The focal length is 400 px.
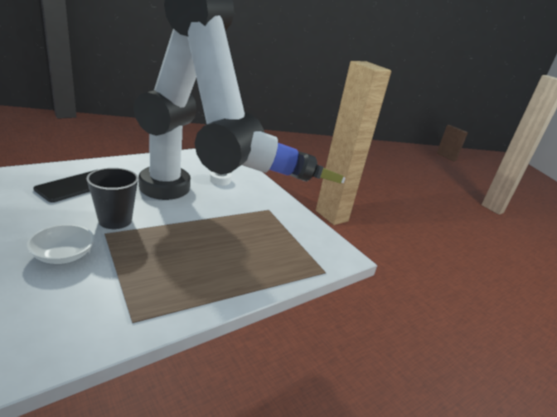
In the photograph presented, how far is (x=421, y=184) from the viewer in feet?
8.88

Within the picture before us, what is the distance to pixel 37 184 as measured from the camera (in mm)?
815

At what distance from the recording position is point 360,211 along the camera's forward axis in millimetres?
2248

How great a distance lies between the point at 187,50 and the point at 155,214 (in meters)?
0.32

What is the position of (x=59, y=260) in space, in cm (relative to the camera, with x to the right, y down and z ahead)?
(-32.9, 7.8, 61.7)

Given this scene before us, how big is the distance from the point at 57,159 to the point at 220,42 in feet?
6.27

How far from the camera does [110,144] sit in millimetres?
2492

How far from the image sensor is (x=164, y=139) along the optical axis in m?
0.81

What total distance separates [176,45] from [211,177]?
321 millimetres

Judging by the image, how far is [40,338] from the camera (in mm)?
521

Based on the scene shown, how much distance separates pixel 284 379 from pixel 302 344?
0.15 meters

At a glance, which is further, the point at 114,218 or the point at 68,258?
the point at 114,218

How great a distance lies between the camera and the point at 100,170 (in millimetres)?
739

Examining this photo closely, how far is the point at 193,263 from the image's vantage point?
27.10 inches

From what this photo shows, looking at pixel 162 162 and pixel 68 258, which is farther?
pixel 162 162

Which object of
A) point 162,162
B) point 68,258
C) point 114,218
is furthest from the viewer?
point 162,162

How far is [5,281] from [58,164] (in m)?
0.39

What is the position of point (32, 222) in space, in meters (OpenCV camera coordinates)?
(-0.432, 0.024, 0.724)

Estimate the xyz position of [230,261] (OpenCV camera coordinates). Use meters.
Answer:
(-0.084, 0.092, 0.709)

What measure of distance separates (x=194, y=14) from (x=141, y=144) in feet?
6.70

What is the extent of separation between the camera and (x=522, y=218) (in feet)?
8.22

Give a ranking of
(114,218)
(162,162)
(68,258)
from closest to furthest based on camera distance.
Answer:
(68,258)
(114,218)
(162,162)
